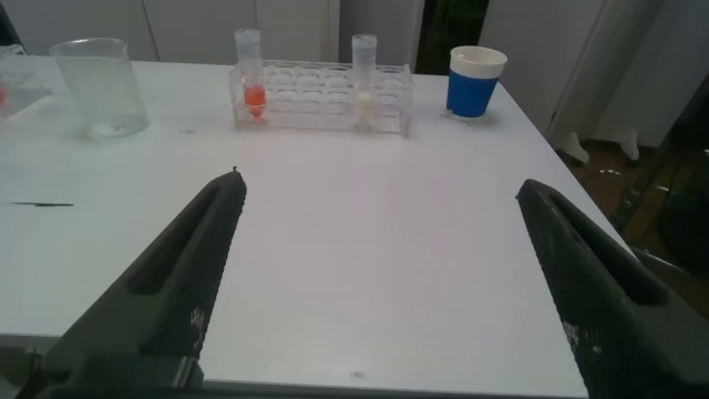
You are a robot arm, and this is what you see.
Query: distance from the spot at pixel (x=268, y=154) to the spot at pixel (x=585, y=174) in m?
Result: 1.71 m.
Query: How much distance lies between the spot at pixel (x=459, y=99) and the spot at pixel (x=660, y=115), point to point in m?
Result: 1.84 m.
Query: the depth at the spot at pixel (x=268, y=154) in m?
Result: 0.45 m.
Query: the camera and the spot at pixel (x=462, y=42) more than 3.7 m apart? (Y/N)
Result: N.
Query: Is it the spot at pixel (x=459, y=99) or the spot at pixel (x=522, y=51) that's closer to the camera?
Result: The spot at pixel (x=459, y=99).
